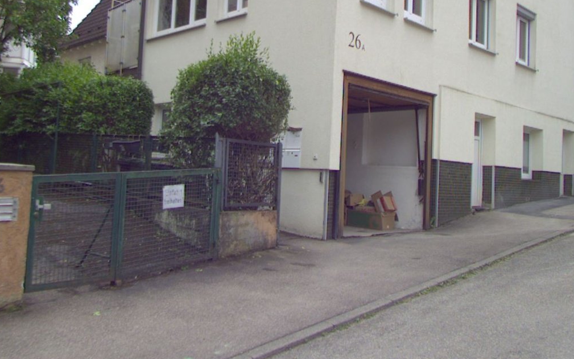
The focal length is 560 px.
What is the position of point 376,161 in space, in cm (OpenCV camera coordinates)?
(192, -38, 1240)

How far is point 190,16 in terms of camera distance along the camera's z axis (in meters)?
11.9

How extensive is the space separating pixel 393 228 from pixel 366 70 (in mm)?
3153

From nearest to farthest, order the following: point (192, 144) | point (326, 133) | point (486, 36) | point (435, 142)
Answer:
1. point (192, 144)
2. point (326, 133)
3. point (435, 142)
4. point (486, 36)

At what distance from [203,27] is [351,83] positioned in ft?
12.3

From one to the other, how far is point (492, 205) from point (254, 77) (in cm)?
782

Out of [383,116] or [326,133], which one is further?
[383,116]

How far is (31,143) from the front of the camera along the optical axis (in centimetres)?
1186

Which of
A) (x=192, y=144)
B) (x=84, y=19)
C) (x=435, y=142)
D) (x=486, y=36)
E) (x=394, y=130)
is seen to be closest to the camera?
(x=192, y=144)

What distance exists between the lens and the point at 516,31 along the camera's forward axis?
44.6 feet

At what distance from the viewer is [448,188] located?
11.5 meters

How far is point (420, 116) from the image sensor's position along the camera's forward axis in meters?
11.5

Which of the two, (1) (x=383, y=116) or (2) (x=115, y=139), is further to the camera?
(1) (x=383, y=116)

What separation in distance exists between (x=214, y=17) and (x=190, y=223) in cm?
513

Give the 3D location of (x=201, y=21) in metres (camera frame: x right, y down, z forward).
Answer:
(-1.81, -3.22, 11.68)

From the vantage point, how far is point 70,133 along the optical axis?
1037 centimetres

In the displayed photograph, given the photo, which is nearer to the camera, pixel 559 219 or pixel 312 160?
pixel 312 160

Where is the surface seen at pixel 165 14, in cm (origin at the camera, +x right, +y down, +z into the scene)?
(-292, -382, 1319)

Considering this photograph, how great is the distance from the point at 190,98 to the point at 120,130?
118 inches

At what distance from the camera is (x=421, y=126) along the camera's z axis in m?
11.4

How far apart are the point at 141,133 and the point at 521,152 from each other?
31.1 feet

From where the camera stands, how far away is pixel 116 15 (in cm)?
1393

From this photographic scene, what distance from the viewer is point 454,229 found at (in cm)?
1074
